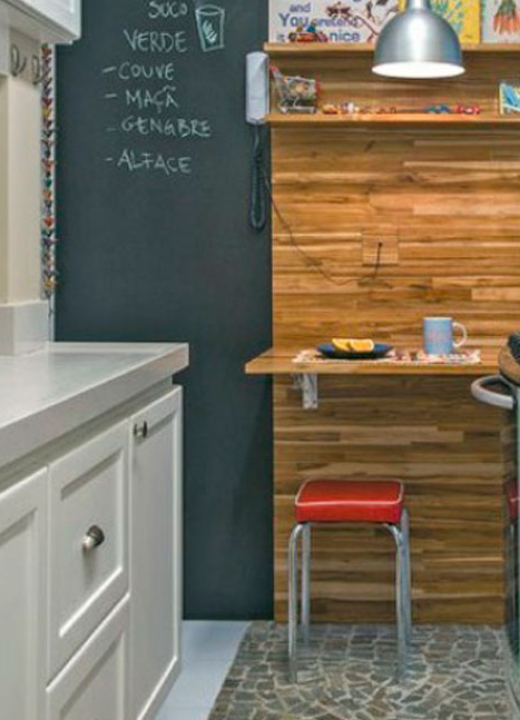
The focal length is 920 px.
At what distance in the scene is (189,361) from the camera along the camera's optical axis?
10.3 feet

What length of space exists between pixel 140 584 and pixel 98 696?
1.01 ft

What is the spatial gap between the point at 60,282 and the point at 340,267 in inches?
36.8

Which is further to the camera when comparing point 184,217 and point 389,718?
point 184,217

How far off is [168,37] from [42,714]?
7.22ft

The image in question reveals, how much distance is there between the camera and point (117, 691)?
1.91 metres

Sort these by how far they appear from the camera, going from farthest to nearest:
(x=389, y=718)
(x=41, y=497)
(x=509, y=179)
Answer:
1. (x=509, y=179)
2. (x=389, y=718)
3. (x=41, y=497)

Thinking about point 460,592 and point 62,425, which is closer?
point 62,425

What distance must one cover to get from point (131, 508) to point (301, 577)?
125cm

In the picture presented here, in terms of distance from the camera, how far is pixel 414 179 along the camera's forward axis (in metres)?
2.95

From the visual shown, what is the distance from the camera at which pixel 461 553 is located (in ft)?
9.91

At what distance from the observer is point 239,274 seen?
121 inches

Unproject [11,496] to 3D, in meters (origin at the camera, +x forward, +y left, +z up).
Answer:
(1.36, 0.35, -0.19)

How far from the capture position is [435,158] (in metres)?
2.93

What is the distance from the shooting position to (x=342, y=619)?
3071 mm

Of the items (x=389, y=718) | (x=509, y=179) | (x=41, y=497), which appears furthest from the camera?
(x=509, y=179)

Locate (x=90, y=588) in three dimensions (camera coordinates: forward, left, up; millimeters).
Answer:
(1731, 297, -400)

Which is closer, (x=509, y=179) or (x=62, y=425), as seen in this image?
(x=62, y=425)

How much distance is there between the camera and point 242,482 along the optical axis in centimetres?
312

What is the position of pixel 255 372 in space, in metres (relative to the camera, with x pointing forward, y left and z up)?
(2.53, 0.01, -0.03)

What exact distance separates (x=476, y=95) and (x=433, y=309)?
2.36ft

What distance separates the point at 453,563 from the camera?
9.93 ft

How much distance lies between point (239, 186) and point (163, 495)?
1204 mm
